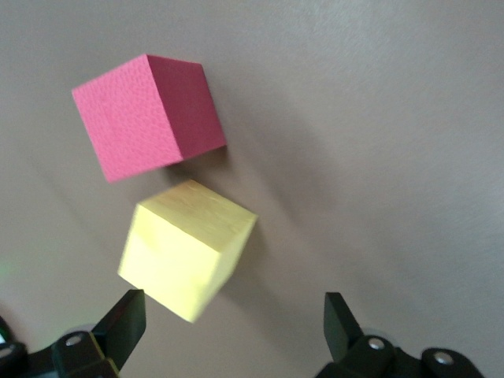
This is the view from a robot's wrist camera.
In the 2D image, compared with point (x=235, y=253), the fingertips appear lower.
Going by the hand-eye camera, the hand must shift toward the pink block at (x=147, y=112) up.
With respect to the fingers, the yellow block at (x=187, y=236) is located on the left.
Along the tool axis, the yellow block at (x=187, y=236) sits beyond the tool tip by 1.7 centimeters.
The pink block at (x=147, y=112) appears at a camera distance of 16.8 centimeters.
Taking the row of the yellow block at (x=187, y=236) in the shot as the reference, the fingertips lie below it.
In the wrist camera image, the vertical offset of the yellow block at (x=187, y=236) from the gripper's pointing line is 3.5 centimeters up.
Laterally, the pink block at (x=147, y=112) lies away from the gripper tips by 4.9 centimeters left.
